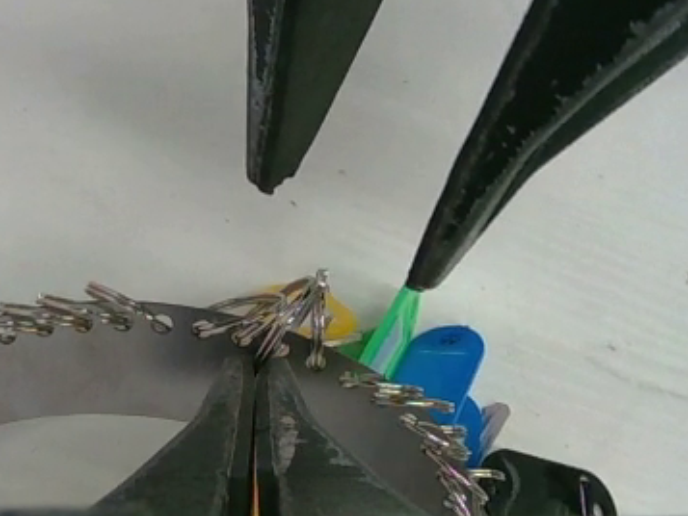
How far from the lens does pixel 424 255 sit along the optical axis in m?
0.133

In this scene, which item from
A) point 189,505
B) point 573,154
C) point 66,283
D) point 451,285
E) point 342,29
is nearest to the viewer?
point 189,505

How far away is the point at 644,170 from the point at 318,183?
114mm

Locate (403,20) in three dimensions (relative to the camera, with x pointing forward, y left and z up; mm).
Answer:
(283, -21, 88)

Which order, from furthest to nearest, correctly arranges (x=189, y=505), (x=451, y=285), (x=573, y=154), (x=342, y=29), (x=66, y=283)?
(x=573, y=154) > (x=451, y=285) > (x=66, y=283) > (x=342, y=29) > (x=189, y=505)

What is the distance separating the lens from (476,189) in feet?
0.389

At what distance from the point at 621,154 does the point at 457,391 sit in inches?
4.62

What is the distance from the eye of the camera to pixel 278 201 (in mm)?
239

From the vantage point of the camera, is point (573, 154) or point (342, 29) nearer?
point (342, 29)

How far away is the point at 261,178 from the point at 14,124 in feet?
0.432

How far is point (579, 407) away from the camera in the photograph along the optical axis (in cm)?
22.5

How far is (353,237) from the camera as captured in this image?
238 millimetres

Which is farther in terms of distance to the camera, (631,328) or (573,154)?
(573,154)

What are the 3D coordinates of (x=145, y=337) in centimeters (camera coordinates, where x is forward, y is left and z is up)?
(14.5, 3.9, -1.6)

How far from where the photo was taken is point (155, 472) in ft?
0.286

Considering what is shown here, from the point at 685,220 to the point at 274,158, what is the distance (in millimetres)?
175

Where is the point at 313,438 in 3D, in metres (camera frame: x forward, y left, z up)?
(0.100, 0.004, -0.024)

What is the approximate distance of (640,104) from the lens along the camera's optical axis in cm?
28.3

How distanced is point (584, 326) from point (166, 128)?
14.7 centimetres

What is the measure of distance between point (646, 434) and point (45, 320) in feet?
0.565

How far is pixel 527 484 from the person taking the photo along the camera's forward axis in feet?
0.673

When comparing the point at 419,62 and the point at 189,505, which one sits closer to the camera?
the point at 189,505

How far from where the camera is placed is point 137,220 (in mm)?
228
